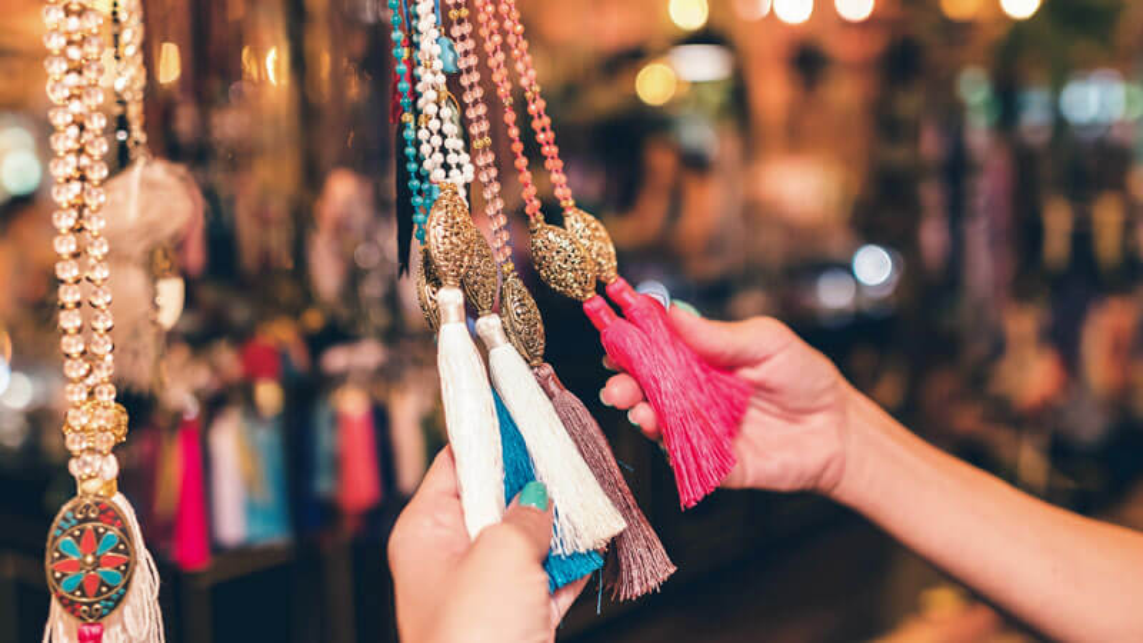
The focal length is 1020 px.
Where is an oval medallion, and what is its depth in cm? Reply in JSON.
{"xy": [89, 557], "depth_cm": 33.6}
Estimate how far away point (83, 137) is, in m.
0.346
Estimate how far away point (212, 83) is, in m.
0.458
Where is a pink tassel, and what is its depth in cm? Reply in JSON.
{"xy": [639, 536], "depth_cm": 39.8}
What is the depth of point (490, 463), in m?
0.364
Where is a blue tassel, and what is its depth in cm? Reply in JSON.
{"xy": [517, 482], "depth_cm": 38.1}
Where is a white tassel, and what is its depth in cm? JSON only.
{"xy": [469, 415], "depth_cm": 36.4}
